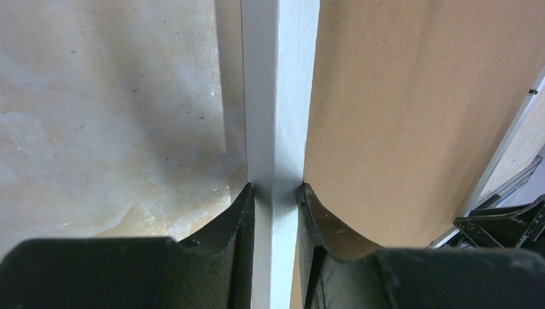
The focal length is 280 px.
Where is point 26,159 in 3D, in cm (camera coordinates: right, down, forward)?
(-8.2, 0.2, 9.0)

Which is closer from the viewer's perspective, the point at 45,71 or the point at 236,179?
the point at 45,71

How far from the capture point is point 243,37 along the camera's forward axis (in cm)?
10.6

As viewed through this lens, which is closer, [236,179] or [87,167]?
[87,167]

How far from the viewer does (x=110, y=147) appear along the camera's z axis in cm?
10.3

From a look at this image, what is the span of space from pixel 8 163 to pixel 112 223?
1.72 inches

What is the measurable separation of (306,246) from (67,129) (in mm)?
91

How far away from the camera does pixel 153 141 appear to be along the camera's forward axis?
11.1cm

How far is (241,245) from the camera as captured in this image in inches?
3.19

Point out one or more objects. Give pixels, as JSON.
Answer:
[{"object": "cardboard", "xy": [398, 115]}]

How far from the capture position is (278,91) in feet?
0.339

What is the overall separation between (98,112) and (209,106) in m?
0.040

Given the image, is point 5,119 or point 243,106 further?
point 243,106

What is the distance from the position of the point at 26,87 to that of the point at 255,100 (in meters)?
0.073

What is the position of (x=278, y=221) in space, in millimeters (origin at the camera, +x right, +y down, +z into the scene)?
(1, 33, 139)

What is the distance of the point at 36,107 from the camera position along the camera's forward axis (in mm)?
85

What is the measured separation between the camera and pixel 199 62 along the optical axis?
10.6 cm

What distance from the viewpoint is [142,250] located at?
3.3 cm
